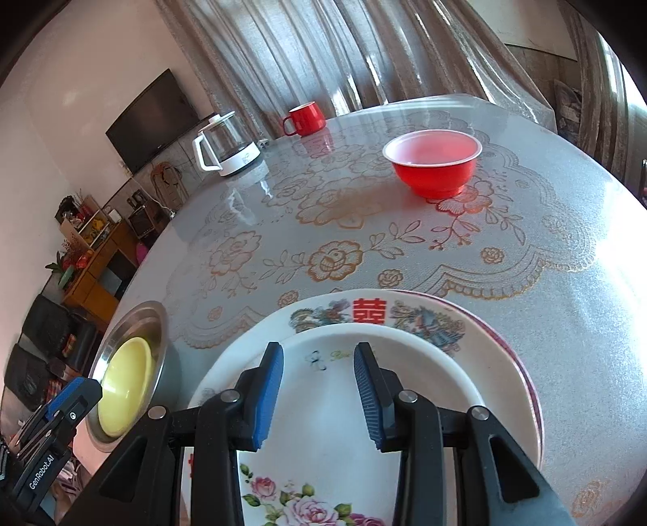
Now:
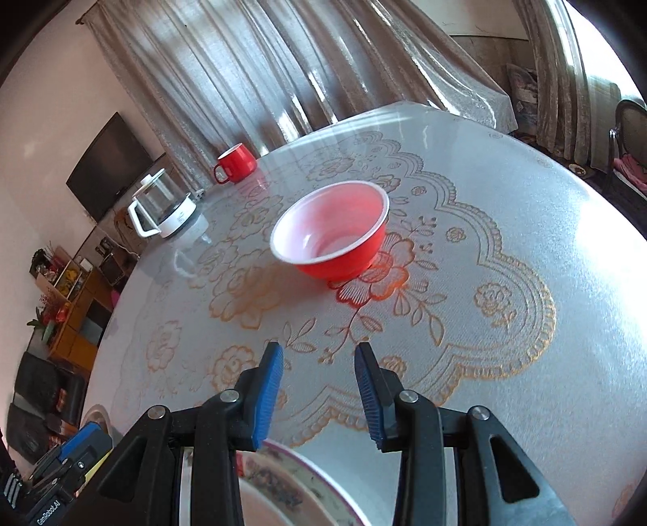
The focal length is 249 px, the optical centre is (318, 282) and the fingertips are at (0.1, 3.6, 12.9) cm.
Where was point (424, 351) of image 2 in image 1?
[514, 247]
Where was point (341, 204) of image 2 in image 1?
[439, 143]
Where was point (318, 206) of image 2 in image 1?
[418, 142]
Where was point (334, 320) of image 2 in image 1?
[437, 222]
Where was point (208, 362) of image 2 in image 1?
[301, 257]
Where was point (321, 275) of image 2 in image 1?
[427, 185]
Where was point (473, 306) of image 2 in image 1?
[542, 226]
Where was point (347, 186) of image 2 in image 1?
[443, 132]
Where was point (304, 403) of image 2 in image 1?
[422, 278]
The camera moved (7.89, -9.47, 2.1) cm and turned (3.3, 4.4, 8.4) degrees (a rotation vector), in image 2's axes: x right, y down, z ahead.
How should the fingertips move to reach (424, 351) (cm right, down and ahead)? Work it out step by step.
Match in image 1: (514, 247)
Lens distortion: too large to triangulate
Depth ≈ 16.1 cm
Right of the camera ≈ 7.6 cm
Down from the camera ≈ 4.9 cm
From the fingertips = (right, down, depth) − fingertips = (7.6, 4.9, 16.1) − (0.1, 3.6, 12.9) = (7.5, 1.3, 3.2) cm
Would closing now pinch that exact spot? no
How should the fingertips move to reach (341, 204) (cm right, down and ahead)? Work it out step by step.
Match in image 1: (439, 143)
Lens distortion: too large to triangulate
Depth ≈ 24.8 cm
Right of the camera ≈ 2.5 cm
Down from the camera ≈ -8.1 cm
From the fingertips = (right, down, depth) − fingertips = (2.5, -8.1, 24.8) − (0.1, 3.6, 12.9) = (2.4, -11.7, 11.9) cm
Would closing now pinch that exact spot? no
